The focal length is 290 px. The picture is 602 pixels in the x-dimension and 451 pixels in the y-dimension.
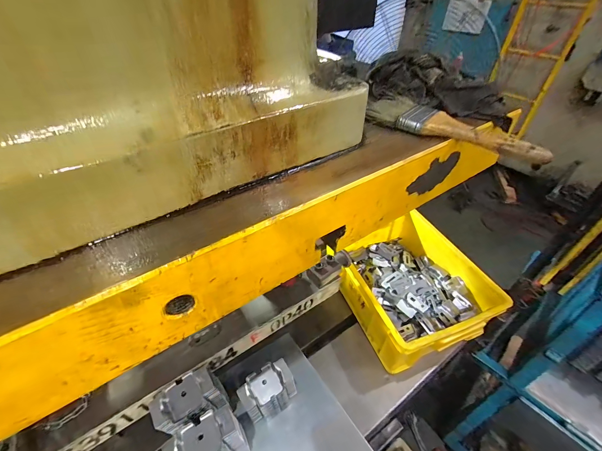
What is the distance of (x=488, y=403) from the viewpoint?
961mm

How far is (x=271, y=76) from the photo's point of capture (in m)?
0.240

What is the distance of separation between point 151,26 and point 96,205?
12.0cm

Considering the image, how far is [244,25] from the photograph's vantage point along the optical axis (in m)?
0.208

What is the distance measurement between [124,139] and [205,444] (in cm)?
40.0

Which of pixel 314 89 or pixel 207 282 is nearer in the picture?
pixel 207 282

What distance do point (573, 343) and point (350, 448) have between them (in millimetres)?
574

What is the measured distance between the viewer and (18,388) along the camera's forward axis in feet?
0.589

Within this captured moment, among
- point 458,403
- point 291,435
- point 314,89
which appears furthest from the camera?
point 458,403

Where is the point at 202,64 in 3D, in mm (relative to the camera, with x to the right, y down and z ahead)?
(-70, -115, 206)

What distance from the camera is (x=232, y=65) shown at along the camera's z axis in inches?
8.62

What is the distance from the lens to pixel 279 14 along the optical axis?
21.8cm

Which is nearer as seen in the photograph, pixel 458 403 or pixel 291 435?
pixel 291 435

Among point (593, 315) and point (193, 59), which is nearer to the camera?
point (193, 59)

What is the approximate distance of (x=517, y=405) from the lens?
84.7cm

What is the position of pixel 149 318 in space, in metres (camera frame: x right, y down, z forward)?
(-0.110, 0.068, 0.209)

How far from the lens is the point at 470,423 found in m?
1.087

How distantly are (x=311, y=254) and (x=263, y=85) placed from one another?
0.160 metres

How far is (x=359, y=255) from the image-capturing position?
779mm

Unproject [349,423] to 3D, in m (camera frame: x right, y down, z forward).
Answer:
(0.087, 0.357, 0.517)

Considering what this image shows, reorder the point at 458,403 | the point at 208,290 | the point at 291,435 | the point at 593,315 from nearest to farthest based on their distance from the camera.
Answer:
the point at 208,290
the point at 291,435
the point at 593,315
the point at 458,403

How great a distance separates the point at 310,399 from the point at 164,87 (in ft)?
1.836

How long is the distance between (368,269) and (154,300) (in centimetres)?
59.5
